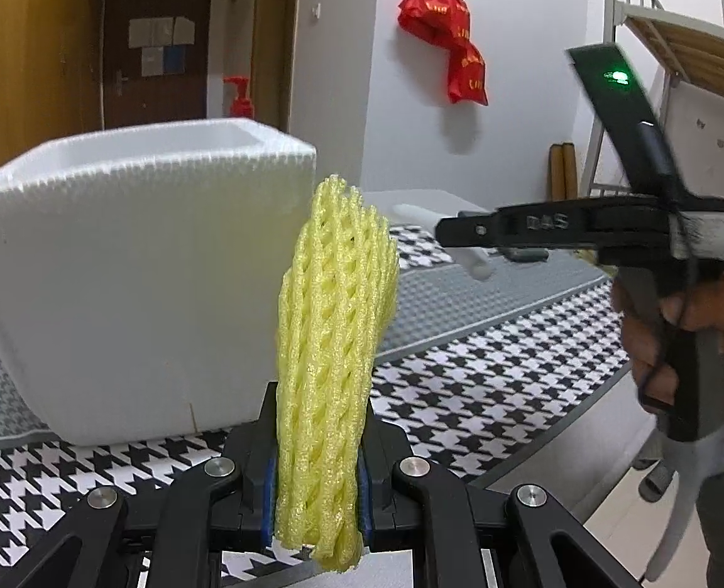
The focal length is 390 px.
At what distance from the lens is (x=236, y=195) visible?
0.17 meters

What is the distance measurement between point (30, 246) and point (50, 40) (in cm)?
168.5

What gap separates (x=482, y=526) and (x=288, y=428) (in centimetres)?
5.1

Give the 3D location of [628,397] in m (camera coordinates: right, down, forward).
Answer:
(0.249, 0.094, 0.285)

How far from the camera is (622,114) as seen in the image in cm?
14.8

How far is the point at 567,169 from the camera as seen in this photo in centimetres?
213.7

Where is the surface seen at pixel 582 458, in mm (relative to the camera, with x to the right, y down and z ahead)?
(161, 116, 227)

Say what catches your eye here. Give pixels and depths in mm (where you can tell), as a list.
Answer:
- white foam box (136,283): 166 mm
- yellow foam net (334,332)

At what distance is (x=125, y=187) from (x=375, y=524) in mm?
160

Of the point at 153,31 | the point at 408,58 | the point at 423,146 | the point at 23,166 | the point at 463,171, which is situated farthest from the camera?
the point at 153,31

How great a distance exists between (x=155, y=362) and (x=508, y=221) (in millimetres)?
206

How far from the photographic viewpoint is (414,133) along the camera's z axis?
156.5 cm

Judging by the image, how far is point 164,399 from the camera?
208 mm

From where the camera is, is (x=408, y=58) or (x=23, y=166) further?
(x=408, y=58)

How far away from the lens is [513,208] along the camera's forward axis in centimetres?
18.5

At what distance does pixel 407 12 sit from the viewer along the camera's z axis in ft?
3.88

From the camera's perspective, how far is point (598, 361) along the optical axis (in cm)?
32.8

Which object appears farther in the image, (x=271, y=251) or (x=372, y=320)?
(x=271, y=251)
